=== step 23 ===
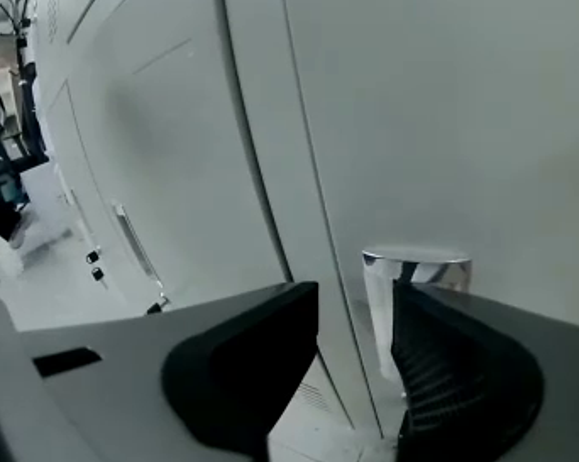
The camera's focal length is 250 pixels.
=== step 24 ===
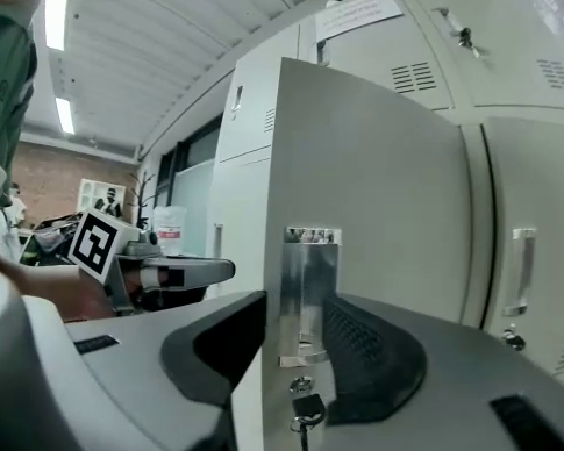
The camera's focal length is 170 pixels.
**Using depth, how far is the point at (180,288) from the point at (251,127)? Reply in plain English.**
The direct distance between the point at (180,288) and the point at (251,127) works out to 395 millimetres.

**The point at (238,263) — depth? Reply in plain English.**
The point at (238,263) is at a depth of 407 millimetres.

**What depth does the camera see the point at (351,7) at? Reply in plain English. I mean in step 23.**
Relative to the camera, the point at (351,7) sits at a depth of 56 millimetres.

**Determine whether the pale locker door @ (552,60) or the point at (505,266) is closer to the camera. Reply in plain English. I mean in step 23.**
Between the pale locker door @ (552,60) and the point at (505,266), the one more in the foreground is the pale locker door @ (552,60).

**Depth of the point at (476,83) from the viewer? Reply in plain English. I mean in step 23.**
The point at (476,83) lies at roughly 50 millimetres from the camera.

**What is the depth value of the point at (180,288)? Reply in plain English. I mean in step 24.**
The depth of the point at (180,288) is 178 millimetres.

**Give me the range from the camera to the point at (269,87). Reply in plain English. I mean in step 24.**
The point at (269,87) sits 377 millimetres from the camera.

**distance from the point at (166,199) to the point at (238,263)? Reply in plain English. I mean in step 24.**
Straight-line distance, the point at (166,199) to the point at (238,263): 2875 millimetres.

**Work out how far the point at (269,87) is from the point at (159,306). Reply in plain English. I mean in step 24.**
A straight line from the point at (269,87) to the point at (159,306) would be 509 millimetres long.

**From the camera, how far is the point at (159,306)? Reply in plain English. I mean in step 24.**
The photo places the point at (159,306) at a depth of 189 millimetres.

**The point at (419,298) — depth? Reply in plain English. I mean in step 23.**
The z-distance from the camera to the point at (419,298) is 89 millimetres.

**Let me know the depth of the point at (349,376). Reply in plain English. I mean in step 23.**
The camera sees the point at (349,376) at a depth of 175 millimetres.

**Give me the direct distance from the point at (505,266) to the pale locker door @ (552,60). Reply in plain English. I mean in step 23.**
The vector from the point at (505,266) to the pale locker door @ (552,60) has a length of 71 millimetres.

